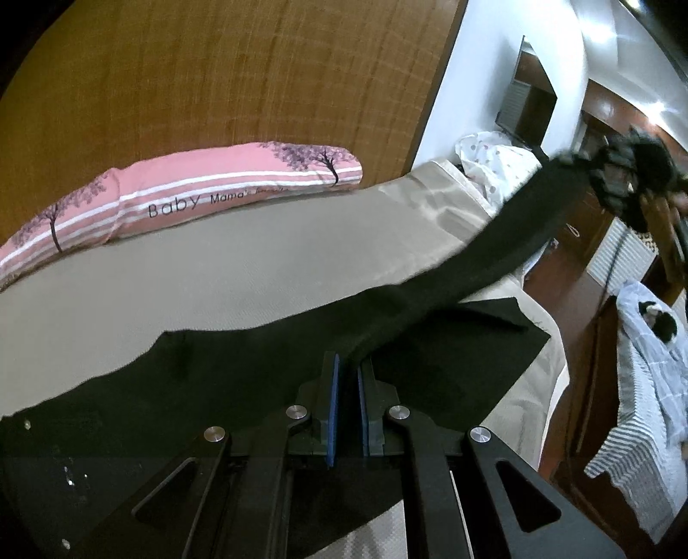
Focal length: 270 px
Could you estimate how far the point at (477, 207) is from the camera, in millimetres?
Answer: approximately 854mm
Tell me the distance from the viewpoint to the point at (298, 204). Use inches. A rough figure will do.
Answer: approximately 21in
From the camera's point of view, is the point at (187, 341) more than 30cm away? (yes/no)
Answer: no
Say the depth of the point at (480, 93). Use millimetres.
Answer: approximately 819mm
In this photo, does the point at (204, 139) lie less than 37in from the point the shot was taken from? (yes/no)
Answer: yes
